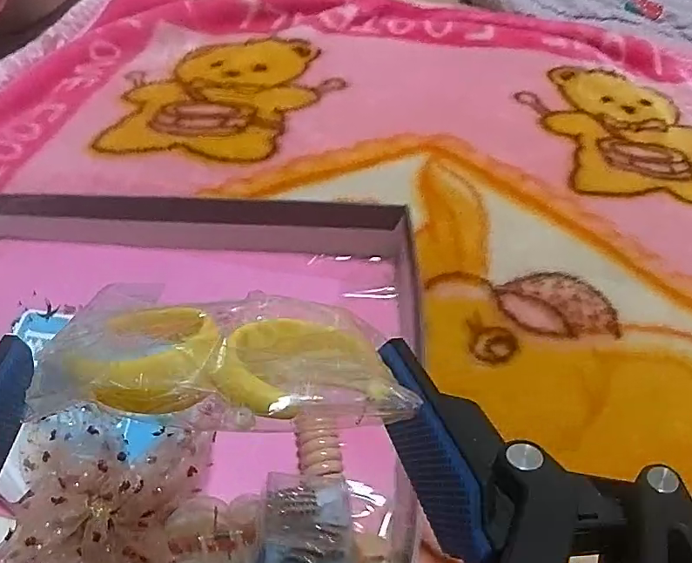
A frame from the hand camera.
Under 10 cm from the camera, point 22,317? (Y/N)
N

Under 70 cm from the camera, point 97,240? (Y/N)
Y

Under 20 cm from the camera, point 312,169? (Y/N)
N

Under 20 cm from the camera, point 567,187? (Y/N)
N

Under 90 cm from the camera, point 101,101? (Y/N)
Y

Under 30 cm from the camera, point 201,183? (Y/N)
N

